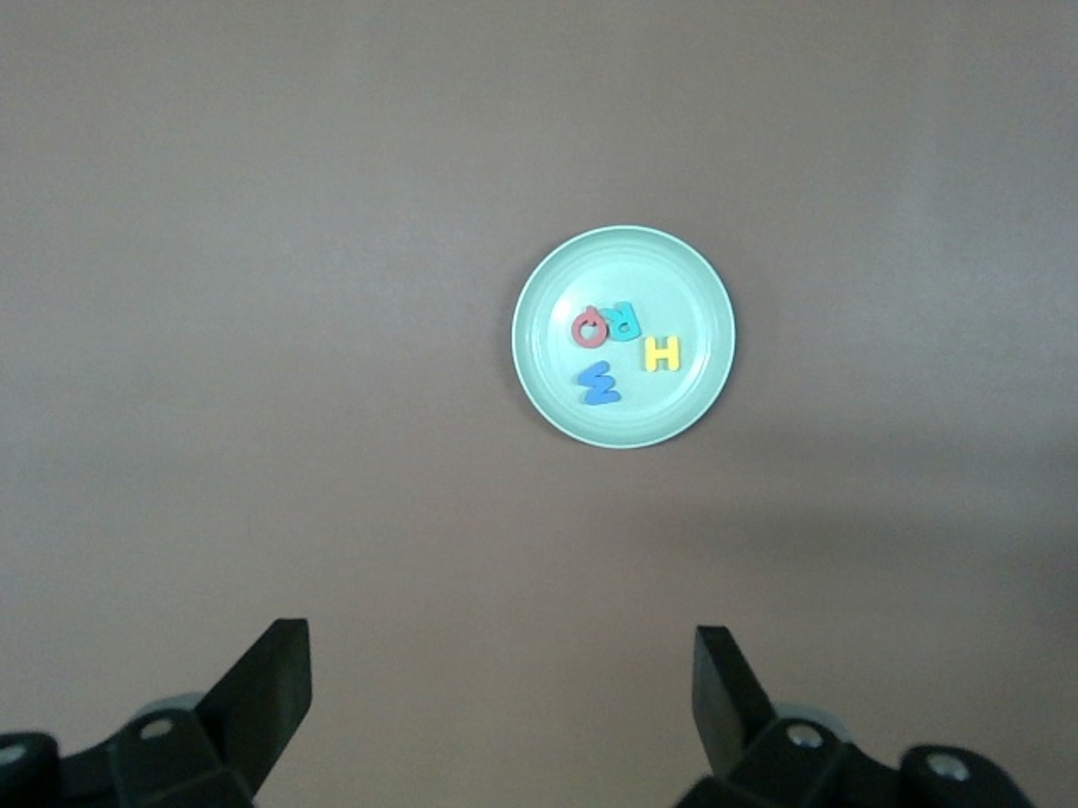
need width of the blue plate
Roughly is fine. 0.20 metres
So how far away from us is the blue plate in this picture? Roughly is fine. 0.61 metres
